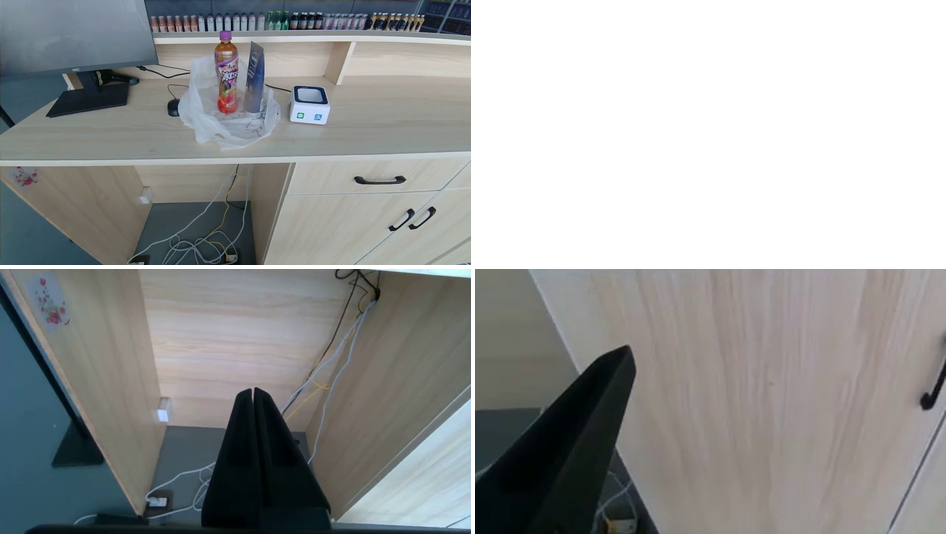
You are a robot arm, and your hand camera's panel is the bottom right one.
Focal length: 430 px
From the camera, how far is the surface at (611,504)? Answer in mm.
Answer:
1144
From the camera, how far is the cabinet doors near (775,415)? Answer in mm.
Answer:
564
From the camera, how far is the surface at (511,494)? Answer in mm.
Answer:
79
